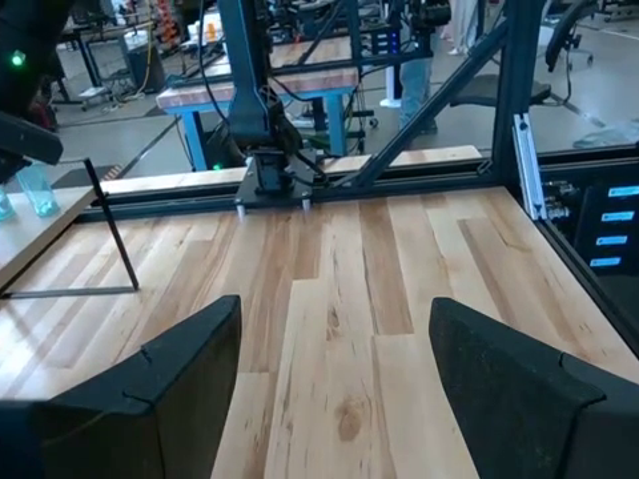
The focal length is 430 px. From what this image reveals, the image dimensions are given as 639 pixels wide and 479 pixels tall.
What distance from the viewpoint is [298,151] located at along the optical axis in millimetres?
699

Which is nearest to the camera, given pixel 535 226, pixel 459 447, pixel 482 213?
pixel 459 447

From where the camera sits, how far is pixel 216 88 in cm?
163.2

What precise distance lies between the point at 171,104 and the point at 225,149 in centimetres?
50.5

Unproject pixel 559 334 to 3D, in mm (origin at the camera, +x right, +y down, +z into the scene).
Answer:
(226, 90, 410)

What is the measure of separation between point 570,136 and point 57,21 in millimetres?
3038

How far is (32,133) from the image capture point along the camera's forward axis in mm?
314

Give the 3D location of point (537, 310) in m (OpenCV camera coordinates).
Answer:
(0.220, 0.072, 0.441)

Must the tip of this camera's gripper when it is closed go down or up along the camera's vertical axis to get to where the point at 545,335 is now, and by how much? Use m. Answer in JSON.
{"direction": "down", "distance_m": 0.071}

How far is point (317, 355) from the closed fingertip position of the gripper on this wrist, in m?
0.325

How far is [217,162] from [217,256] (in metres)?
1.475

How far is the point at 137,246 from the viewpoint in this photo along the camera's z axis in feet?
2.111

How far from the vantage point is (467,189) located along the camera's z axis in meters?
0.679

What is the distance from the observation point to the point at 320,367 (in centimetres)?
40.8

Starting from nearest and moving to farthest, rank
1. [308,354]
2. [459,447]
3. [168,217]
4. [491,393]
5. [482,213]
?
[491,393], [459,447], [308,354], [482,213], [168,217]

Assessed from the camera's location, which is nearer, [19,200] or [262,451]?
[262,451]

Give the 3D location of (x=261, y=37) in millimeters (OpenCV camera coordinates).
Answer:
(-79, -272, 580)

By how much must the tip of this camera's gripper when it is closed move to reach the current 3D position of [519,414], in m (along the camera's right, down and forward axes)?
(0.027, 0.009, -0.037)

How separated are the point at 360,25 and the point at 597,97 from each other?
2.525 metres

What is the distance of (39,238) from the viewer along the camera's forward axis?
1.263 ft

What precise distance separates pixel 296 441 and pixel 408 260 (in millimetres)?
270

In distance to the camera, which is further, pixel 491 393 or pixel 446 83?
pixel 446 83

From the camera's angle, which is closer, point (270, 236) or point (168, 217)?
point (270, 236)

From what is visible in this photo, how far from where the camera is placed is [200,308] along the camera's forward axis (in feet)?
1.654

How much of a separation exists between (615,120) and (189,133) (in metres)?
2.741

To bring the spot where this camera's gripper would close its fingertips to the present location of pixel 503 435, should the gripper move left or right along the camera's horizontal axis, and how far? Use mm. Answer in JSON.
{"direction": "right", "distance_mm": 26}

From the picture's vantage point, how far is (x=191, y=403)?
68 millimetres
